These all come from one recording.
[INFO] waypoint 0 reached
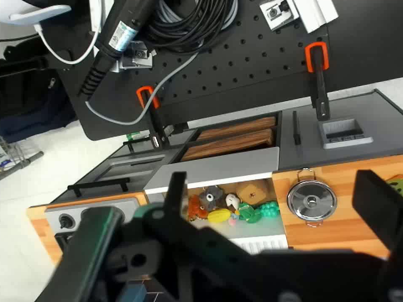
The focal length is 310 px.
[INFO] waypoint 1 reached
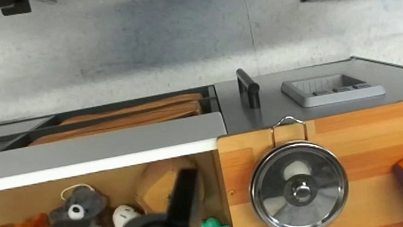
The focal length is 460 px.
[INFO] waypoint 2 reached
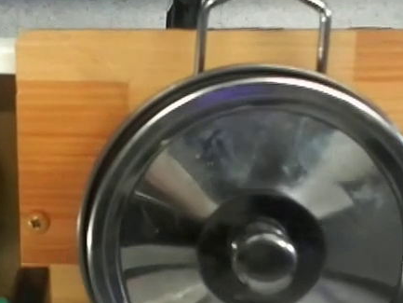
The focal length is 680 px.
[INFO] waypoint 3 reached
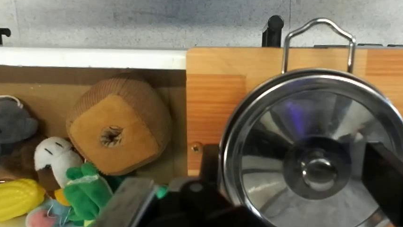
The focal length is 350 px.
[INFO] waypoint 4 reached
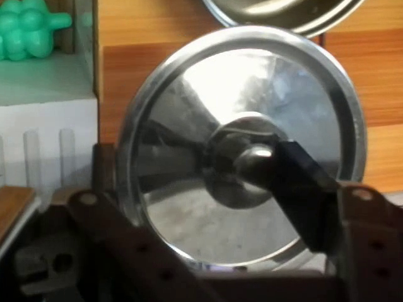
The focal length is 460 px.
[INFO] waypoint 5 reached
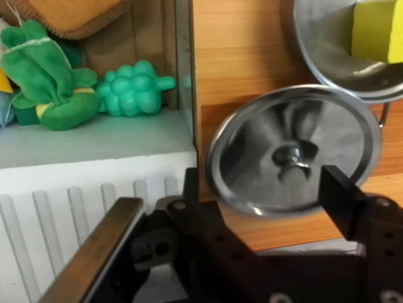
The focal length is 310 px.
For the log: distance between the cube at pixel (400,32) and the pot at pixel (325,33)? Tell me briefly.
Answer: Around 3.4 centimetres.
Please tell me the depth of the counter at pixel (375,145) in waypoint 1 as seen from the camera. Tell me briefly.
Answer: 48.0 centimetres from the camera.
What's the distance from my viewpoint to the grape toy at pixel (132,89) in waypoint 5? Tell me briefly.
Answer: Roughly 22.8 centimetres.
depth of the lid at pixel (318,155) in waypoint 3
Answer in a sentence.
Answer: It's about 18.8 centimetres away.
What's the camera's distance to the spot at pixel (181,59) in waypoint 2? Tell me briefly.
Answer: 22.4 centimetres.
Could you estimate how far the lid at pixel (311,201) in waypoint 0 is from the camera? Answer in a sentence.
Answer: It's 65.2 centimetres away.
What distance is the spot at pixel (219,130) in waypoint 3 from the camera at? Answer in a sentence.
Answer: It's roughly 22.0 centimetres from the lens.
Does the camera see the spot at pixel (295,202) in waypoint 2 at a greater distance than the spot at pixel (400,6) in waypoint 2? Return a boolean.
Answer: false
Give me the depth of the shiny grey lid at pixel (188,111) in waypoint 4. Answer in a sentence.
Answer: I'd say 18.0 centimetres.
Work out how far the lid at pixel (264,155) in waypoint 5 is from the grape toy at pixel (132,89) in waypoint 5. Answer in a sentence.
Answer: It's about 11.0 centimetres.
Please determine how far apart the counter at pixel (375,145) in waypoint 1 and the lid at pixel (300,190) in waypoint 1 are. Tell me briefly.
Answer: ~10.1 centimetres
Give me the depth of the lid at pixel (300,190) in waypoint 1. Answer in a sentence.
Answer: I'd estimate 46.3 centimetres.
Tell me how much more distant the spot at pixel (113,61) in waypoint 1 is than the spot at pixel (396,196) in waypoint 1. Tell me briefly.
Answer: Looks like 57.3 centimetres.
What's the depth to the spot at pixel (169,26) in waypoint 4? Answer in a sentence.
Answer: Its depth is about 23.1 centimetres.
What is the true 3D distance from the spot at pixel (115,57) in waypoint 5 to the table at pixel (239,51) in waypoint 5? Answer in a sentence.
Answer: They're about 12.2 centimetres apart.
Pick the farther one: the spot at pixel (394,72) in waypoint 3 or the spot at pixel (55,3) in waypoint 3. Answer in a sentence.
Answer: The spot at pixel (55,3) in waypoint 3 is more distant.
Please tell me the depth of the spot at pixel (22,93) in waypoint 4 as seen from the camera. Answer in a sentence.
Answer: I'd say 23.5 centimetres.
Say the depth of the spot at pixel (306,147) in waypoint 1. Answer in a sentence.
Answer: Its depth is about 45.4 centimetres.
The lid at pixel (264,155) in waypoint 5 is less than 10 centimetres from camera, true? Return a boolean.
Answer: false
